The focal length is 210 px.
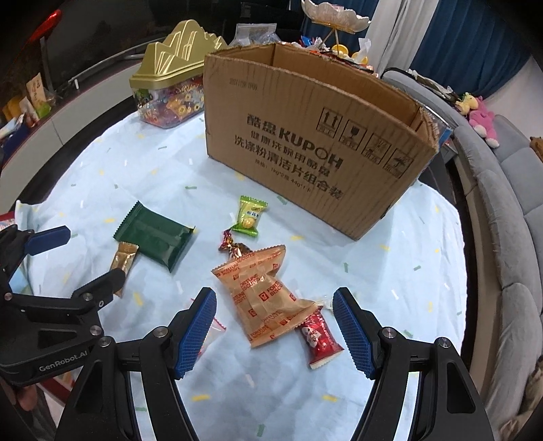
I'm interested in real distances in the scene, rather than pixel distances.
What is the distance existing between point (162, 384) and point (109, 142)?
0.41m

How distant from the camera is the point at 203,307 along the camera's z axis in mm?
97

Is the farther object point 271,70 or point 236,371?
point 236,371

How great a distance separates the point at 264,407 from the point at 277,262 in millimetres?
135

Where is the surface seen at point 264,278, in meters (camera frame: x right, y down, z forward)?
(-0.008, 0.035, 0.159)

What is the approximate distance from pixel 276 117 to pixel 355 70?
6.01 inches

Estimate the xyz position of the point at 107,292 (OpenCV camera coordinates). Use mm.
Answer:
(-112, 40, 103)

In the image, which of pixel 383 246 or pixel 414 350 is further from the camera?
pixel 383 246

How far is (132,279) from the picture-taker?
175 mm

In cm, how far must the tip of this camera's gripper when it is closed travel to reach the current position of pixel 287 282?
7.4

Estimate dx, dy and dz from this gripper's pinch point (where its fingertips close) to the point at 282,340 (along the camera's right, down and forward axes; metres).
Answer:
(0.006, 0.061, 0.044)

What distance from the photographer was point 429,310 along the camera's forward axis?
0.20 meters

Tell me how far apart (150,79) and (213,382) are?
40.3 cm

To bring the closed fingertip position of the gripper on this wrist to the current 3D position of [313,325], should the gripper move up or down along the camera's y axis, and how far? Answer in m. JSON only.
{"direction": "down", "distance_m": 0.044}

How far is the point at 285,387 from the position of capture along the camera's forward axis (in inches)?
5.89

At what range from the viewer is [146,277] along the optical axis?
0.18 m

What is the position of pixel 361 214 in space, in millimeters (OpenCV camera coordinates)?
(88, -20, 200)

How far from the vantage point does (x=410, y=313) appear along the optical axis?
0.20 metres

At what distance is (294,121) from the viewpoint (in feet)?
0.53

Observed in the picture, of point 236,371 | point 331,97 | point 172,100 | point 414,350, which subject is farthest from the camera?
point 172,100

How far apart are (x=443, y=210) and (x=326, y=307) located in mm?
314

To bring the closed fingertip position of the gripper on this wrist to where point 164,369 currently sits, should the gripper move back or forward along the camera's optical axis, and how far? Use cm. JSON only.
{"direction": "back", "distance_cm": 7.5}

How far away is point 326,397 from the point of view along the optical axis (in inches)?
5.80

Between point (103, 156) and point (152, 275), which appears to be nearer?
point (152, 275)

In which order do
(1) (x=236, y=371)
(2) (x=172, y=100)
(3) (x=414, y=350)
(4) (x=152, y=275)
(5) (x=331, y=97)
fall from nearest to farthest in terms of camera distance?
(3) (x=414, y=350) < (5) (x=331, y=97) < (1) (x=236, y=371) < (4) (x=152, y=275) < (2) (x=172, y=100)

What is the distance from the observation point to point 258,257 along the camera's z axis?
17.3cm

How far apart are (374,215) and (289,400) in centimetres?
19.4
